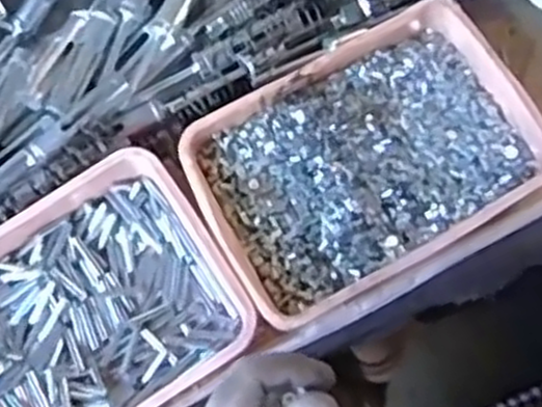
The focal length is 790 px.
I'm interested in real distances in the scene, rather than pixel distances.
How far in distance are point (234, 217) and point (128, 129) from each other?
0.092 m

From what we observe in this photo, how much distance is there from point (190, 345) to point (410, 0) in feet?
0.871

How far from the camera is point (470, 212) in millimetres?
475

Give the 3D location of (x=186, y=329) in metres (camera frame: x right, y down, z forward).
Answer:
(-0.051, 0.074, 0.483)

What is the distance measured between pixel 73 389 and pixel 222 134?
173 mm

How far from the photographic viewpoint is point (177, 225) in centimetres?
49.2

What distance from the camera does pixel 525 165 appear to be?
1.577 feet

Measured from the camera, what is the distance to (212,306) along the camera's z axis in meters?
0.483

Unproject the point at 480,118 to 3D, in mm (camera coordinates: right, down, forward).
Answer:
(131, -54, 492)

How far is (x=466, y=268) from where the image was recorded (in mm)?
499

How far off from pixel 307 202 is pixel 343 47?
0.100 meters

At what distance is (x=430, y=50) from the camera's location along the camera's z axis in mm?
507

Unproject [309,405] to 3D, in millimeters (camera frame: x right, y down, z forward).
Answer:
(16, 84, 340)

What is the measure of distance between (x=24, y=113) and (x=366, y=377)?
61.4cm

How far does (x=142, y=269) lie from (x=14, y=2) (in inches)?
8.08

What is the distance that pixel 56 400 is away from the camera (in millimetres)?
465

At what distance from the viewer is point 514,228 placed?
0.483 metres

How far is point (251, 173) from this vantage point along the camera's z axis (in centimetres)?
49.2
